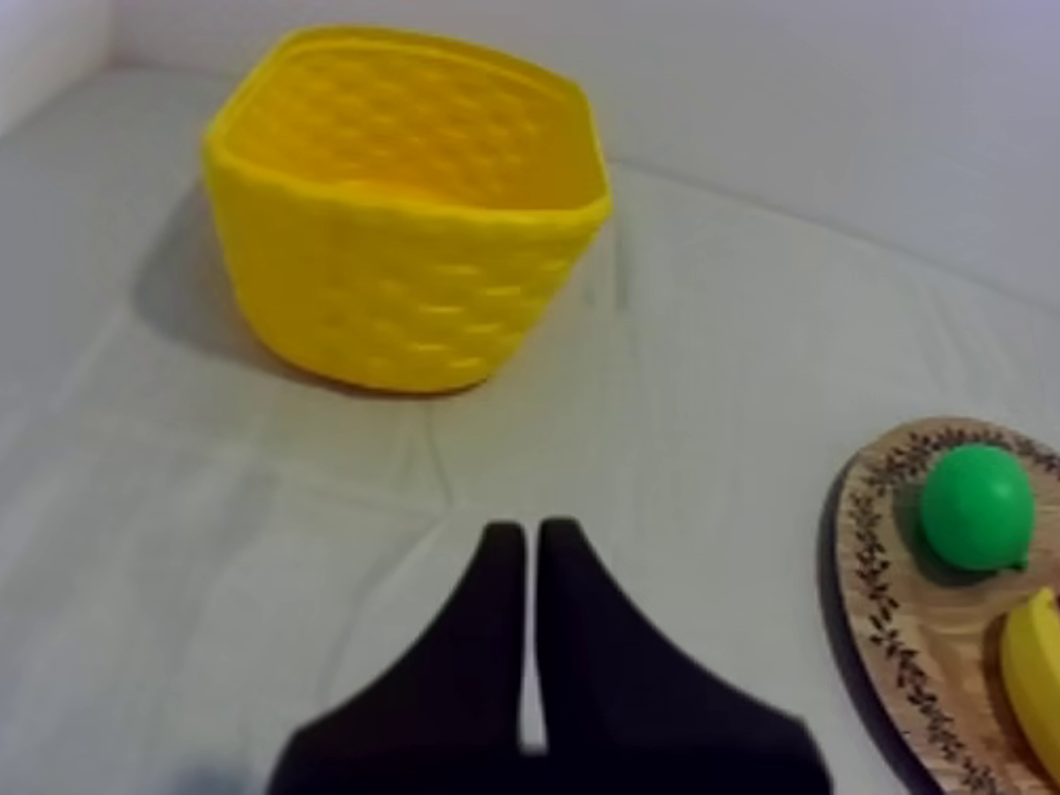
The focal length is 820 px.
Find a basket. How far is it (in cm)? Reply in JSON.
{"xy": [400, 210], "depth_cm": 32.1}
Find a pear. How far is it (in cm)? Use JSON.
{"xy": [976, 508], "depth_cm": 37.3}
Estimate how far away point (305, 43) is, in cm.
45.3
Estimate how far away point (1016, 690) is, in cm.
33.0
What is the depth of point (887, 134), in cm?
63.5
